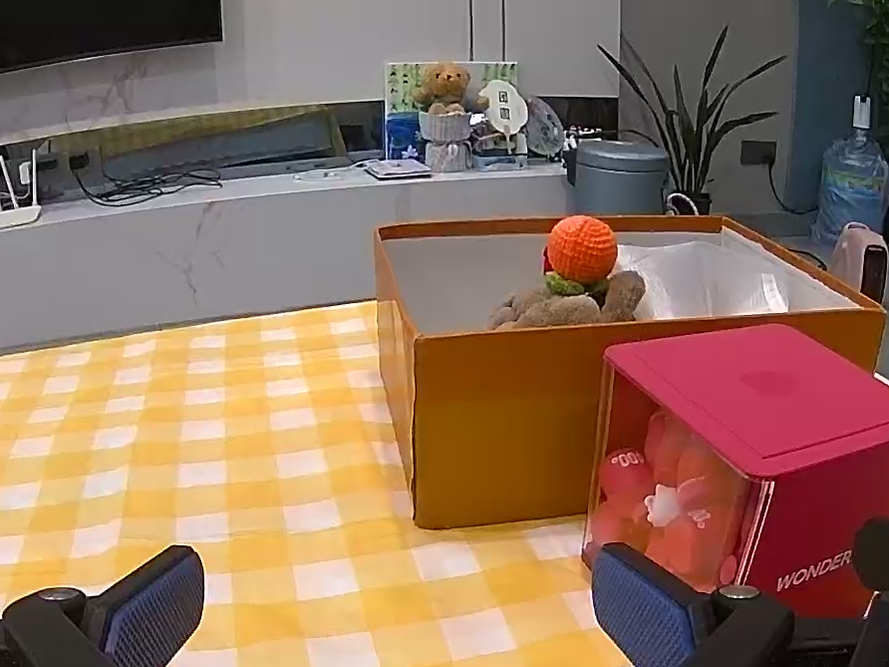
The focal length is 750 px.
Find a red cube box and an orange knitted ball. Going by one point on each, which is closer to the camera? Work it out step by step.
Red cube box: pixel (783, 452), depth ≈ 24.2 cm
Orange knitted ball: pixel (581, 249), depth ≈ 40.9 cm
Depths: 24.2 < 40.9
Closer to the camera: red cube box
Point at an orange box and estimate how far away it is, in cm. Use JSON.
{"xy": [499, 432], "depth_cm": 37.4}
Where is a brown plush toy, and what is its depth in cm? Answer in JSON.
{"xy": [569, 304], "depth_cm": 38.3}
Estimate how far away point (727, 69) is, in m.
2.127
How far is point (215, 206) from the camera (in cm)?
172.7
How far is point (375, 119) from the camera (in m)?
2.000
